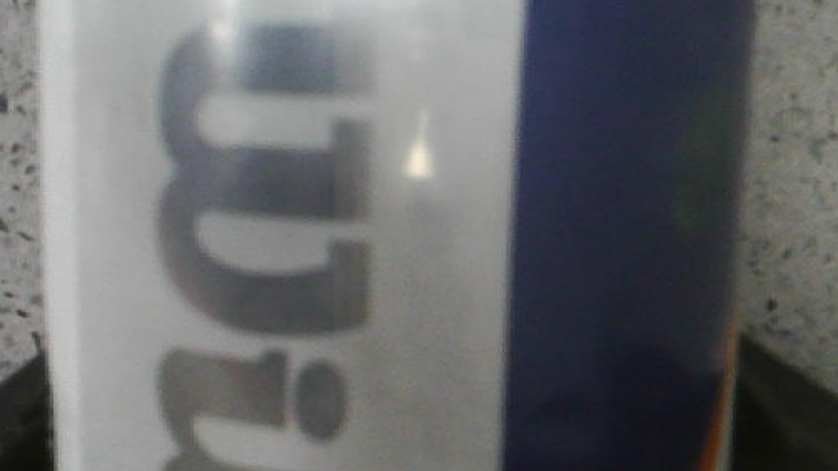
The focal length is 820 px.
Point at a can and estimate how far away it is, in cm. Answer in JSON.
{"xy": [396, 17], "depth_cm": 6.0}
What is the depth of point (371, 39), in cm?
6.1
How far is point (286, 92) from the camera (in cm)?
6.2
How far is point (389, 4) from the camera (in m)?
0.060
